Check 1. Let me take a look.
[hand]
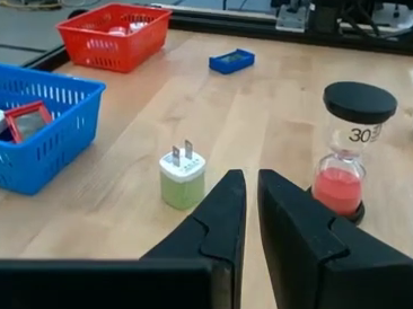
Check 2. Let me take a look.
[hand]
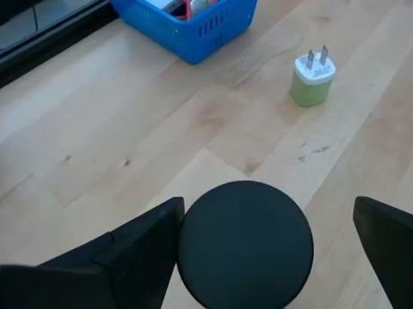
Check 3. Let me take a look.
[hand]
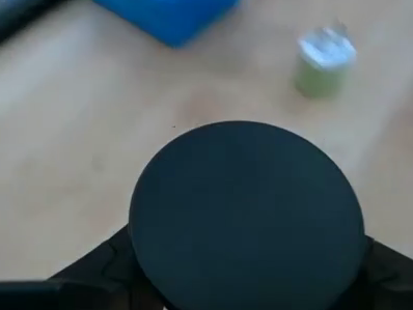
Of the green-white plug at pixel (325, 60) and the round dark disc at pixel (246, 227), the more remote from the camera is the green-white plug.
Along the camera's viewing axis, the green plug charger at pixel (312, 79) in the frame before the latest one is 0.223 m out.
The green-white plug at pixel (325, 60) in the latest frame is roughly 0.034 m across.
